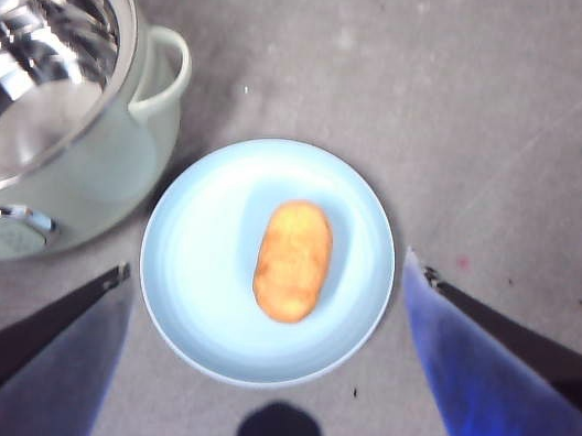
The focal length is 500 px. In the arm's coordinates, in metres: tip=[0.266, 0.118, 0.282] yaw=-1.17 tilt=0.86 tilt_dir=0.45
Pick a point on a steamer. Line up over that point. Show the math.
Steamer: pixel (32, 95)
Spot straight below the gripper: (289, 382)
Error right in the image ≈ -0.238 m
Error up in the image ≈ 0.251 m
Image right, in the arm's axes = (cos(yaw), sin(yaw)) = (cos(-1.17), sin(-1.17)) = (0.390, -0.921)
Image up, in the arm's axes = (-sin(yaw), cos(yaw)) = (0.921, 0.390)
Move = error right × image right + error up × image up = -0.238 × (0.390, -0.921) + 0.251 × (0.921, 0.390) = (0.138, 0.317) m
Target = tip + move = (0.266, 0.118) + (0.138, 0.317) = (0.404, 0.435) m
Length of the move = √(0.138² + 0.317²) = 0.346 m
Lined up before moving (within 0.02 m)? 0.346 ≥ 0.02, so no
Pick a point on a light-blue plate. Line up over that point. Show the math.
Light-blue plate: pixel (197, 270)
Spot straight below the gripper: (289, 382)
Error right in the image ≈ -0.073 m
Error up in the image ≈ 0.085 m
Image right, in the arm's axes = (cos(yaw), sin(yaw)) = (cos(-1.17), sin(-1.17)) = (0.390, -0.921)
Image up, in the arm's axes = (-sin(yaw), cos(yaw)) = (0.921, 0.390)
Move = error right × image right + error up × image up = -0.073 × (0.390, -0.921) + 0.085 × (0.921, 0.390) = (0.050, 0.100) m
Target = tip + move = (0.266, 0.118) + (0.050, 0.100) = (0.316, 0.218) m
Length of the move = √(0.050² + 0.100²) = 0.112 m
Lined up before moving (within 0.02 m)? 0.112 ≥ 0.02, so no
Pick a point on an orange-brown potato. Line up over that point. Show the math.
Orange-brown potato: pixel (292, 260)
Spot straight below the gripper: (289, 382)
Error right in the image ≈ 0.004 m
Error up in the image ≈ 0.074 m
Image right, in the arm's axes = (cos(yaw), sin(yaw)) = (cos(-1.17), sin(-1.17)) = (0.390, -0.921)
Image up, in the arm's axes = (-sin(yaw), cos(yaw)) = (0.921, 0.390)
Move = error right × image right + error up × image up = 0.004 × (0.390, -0.921) + 0.074 × (0.921, 0.390) = (0.070, 0.025) m
Target = tip + move = (0.266, 0.118) + (0.070, 0.025) = (0.336, 0.143) m
Length of the move = √(0.070² + 0.025²) = 0.074 m
Lined up before moving (within 0.02 m)? 0.074 ≥ 0.02, so no
